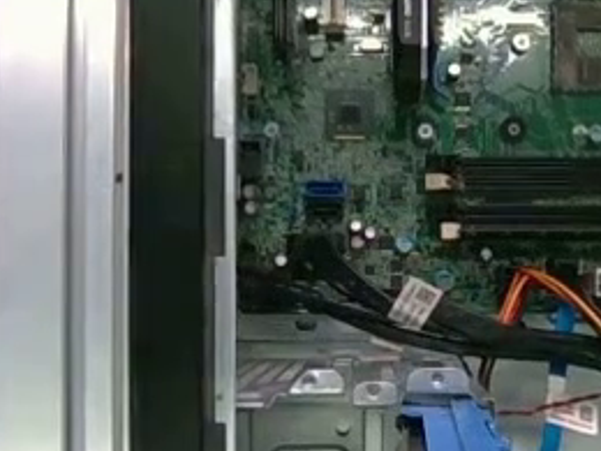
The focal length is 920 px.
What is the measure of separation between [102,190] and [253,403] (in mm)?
194

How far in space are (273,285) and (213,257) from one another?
0.113 metres

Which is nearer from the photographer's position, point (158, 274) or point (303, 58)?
point (158, 274)

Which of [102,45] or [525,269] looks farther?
[102,45]

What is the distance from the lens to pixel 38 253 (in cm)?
42.7

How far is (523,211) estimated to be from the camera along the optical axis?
384 mm

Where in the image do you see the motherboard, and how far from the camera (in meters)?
(537, 12), 0.398 meters

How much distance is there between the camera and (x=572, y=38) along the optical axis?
0.395 m

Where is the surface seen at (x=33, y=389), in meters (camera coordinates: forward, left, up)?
(0.423, 0.118, -0.074)

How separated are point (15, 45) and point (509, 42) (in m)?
0.221

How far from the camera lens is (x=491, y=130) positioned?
396mm

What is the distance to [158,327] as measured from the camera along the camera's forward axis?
0.244m

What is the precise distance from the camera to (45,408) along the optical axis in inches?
16.60

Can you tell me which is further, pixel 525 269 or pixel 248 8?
pixel 248 8

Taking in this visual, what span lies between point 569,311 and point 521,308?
0.76 inches

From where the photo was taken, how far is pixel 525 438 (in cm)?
40.0

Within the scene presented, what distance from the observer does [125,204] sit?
25.0cm

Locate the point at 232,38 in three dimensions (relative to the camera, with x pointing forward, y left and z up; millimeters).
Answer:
(256, 18, 50)
